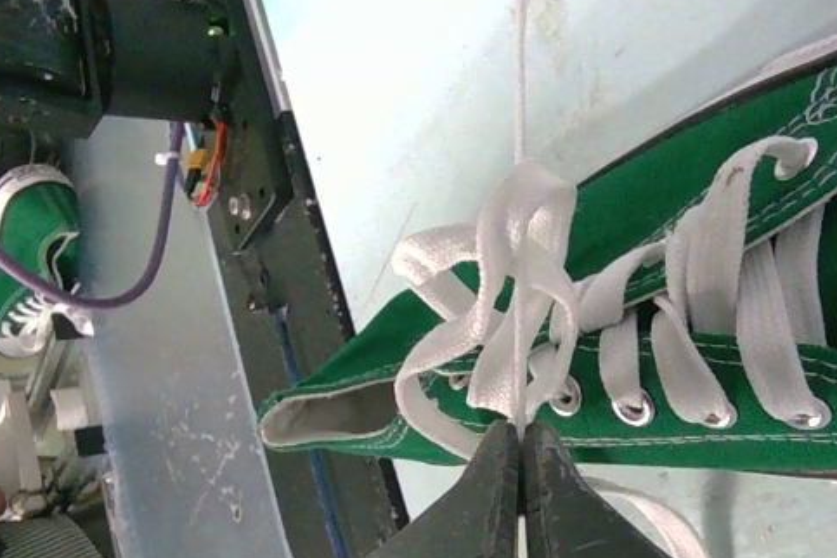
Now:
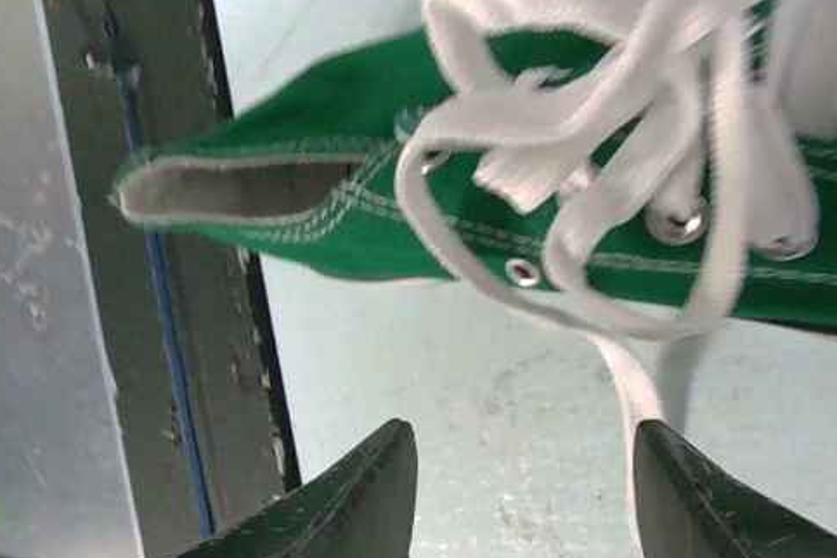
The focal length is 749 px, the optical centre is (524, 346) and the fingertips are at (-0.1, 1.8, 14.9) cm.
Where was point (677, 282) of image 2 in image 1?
[662, 452]
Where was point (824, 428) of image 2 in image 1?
out of view
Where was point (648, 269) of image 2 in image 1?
[632, 445]
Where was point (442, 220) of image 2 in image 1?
[459, 426]
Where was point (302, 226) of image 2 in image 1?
[384, 436]
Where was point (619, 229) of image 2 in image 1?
[595, 417]
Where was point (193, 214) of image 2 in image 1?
[314, 435]
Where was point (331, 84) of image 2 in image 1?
[400, 317]
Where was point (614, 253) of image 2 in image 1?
[599, 437]
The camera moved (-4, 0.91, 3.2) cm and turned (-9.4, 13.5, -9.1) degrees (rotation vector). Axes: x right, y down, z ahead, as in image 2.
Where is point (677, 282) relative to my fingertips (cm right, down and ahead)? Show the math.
Match in image 1: (662, 452)
Lens distortion: small
Corrected for the turn = (662, 452) rotated by (9.4, -13.5, 9.1) degrees = (475, 334)
Shift in x = 475 - 677 = -202 px
Pixels from centre = 475 - 524 = -49 px
Depth = (focal length * move right - pixels from centre * move ahead) / shift = (749 * (-4) - (-49) * 3.2) / (-202) = (-2996 - (-156.8)) / (-202) = -2839.2 / (-202) = 14.1 cm
Right of the camera = (x - centre x) * depth / focal length = (677 - 524) * 14.1 / 749 = 2.9 cm
Down from the camera = (y - centre y) * depth / focal length = (282 - 346) * 14.1 / 749 = -1.2 cm
Offset = (right, down, depth) - fingertips = (2.9, -1.2, 14.1) - (-0.1, 1.8, 14.9) = (3.0, -3.0, -0.8) cm
Would the fingertips close on that exact spot? no
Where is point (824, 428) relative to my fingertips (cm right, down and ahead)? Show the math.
Match in image 1: out of view, so can't triangulate
Depth by eye ~ 16.9 cm
Right of the camera = (x - centre x) * depth / focal length = (824 - 524) * 16.9 / 749 = 6.8 cm
Down from the camera = (y - centre y) * depth / focal length = (428 - 346) * 16.9 / 749 = 1.9 cm
Offset = (right, down, depth) - fingertips = (6.8, 1.9, 16.9) - (-0.1, 1.8, 14.9) = (6.9, 0.1, 2.0) cm
Would the fingertips close on that exact spot? no
